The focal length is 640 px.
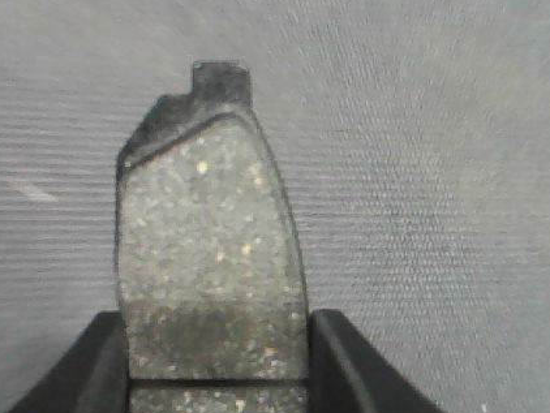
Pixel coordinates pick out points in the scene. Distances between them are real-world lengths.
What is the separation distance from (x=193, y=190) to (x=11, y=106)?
8.1 centimetres

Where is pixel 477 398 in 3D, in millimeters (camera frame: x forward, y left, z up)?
(204, -61, -58)

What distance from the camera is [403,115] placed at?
0.652ft

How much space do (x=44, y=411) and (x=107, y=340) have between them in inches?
0.83

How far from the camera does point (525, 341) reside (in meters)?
0.209

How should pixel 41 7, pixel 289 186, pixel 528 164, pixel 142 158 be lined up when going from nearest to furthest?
pixel 142 158
pixel 41 7
pixel 289 186
pixel 528 164

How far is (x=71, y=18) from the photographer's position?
0.554 ft

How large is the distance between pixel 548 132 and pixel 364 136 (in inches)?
2.49

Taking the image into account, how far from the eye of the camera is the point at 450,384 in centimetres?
20.1

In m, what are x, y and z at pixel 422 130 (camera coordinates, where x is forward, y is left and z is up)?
(0.201, -0.045, 0.023)

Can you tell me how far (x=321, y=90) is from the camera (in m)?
0.191

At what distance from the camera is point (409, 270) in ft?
0.649

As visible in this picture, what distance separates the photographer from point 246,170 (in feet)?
0.359

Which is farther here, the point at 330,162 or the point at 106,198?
the point at 330,162

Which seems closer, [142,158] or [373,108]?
[142,158]

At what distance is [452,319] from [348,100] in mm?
74

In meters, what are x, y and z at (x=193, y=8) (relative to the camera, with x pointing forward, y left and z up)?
(0.180, 0.023, 0.056)

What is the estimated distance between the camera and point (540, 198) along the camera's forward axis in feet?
0.698

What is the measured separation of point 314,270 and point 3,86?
100mm

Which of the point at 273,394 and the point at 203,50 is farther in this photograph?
the point at 203,50

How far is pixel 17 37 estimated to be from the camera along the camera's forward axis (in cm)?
16.4

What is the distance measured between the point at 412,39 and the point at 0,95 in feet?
0.399

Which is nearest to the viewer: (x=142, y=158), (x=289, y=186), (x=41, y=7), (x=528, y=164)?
(x=142, y=158)
